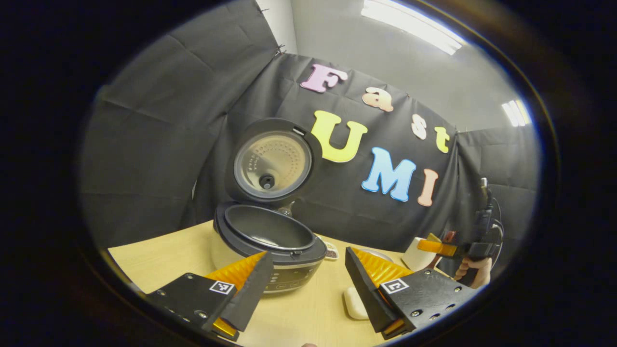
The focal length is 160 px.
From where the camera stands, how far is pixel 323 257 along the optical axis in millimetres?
251

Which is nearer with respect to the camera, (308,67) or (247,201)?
(247,201)

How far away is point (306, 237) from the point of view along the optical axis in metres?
0.33

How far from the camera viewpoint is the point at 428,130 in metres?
0.98

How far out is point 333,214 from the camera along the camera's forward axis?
879mm

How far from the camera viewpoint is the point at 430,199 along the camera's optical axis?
91.3 centimetres

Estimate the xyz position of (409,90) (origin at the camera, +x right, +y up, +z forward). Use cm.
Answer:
(108.0, 103.1, 111.1)

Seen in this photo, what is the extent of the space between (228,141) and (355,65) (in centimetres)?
141.1

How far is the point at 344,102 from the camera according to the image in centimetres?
96.0

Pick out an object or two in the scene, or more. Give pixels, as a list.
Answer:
- cooker (270, 241)
- small pale block (355, 303)
- table (159, 250)

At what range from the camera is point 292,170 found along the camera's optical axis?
0.43 meters

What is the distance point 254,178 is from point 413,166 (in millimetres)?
1058

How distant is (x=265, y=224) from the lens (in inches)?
14.69

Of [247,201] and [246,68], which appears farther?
[246,68]

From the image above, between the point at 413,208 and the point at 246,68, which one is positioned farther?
the point at 413,208

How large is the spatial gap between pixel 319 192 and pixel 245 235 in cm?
68.8

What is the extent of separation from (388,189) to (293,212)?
62.4 cm

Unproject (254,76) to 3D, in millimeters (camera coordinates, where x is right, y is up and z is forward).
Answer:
(-402, 851, 868)
